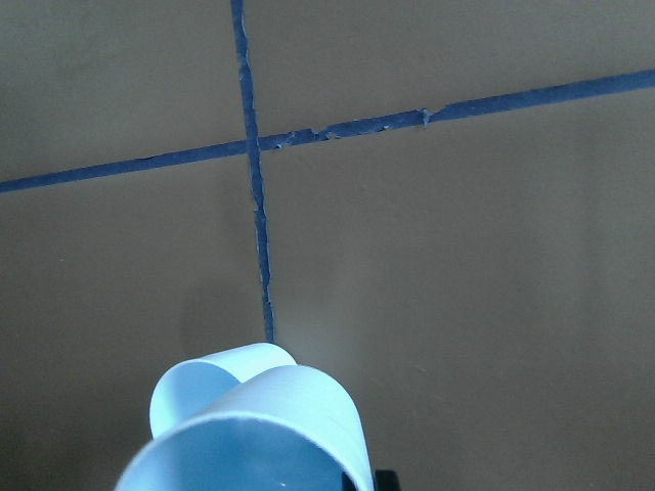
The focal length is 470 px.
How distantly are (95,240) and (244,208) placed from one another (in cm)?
14.4

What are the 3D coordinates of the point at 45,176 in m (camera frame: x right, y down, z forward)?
(-0.247, -0.059, 0.412)

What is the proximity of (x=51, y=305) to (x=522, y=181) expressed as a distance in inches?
15.63

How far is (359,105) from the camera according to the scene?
1.040 ft

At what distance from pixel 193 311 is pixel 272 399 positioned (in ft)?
0.75

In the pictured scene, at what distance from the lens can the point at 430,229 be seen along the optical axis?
0.31 metres

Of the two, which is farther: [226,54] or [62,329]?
[62,329]

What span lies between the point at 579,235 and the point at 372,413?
177 mm

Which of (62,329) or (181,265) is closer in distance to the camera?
(181,265)

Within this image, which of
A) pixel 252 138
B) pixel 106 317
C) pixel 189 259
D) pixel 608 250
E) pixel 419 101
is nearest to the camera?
pixel 608 250

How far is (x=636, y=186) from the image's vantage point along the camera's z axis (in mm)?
268

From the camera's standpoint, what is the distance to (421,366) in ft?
1.03

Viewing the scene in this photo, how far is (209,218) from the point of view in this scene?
0.36m

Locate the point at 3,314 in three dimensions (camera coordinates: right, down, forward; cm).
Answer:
(-30.3, 6.6, 43.9)

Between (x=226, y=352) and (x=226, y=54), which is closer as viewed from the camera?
(x=226, y=352)

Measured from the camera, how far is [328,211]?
329mm

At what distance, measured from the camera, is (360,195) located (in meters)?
0.32

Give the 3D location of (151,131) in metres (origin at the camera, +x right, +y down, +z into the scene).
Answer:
(-0.139, -0.089, 0.373)

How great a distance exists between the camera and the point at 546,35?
27.8 cm

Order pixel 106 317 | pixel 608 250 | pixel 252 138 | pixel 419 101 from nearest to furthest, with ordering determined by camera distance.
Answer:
pixel 608 250
pixel 419 101
pixel 252 138
pixel 106 317

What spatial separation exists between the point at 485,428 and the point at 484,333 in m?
0.06

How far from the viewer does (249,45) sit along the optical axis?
0.34 meters

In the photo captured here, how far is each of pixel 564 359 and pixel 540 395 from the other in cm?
2.7
